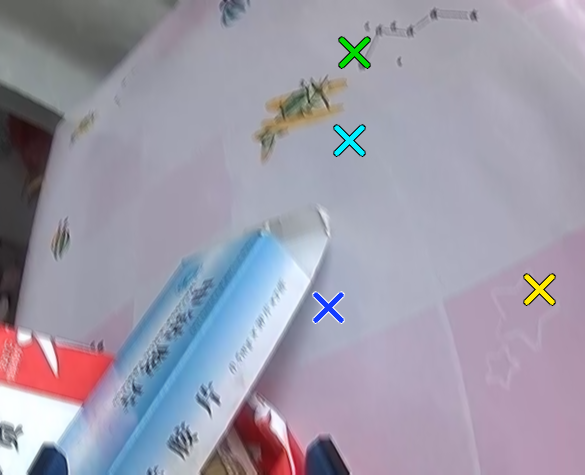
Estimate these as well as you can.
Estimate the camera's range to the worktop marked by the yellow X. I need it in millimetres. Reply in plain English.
Roughly 146 mm from the viewpoint.
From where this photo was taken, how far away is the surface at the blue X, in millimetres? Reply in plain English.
Depth: 204 mm.
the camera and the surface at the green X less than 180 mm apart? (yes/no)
No
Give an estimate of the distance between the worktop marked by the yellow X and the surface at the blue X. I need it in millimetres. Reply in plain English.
Looks like 92 mm.
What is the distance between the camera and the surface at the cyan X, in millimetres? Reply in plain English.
The surface at the cyan X sits about 239 mm away.
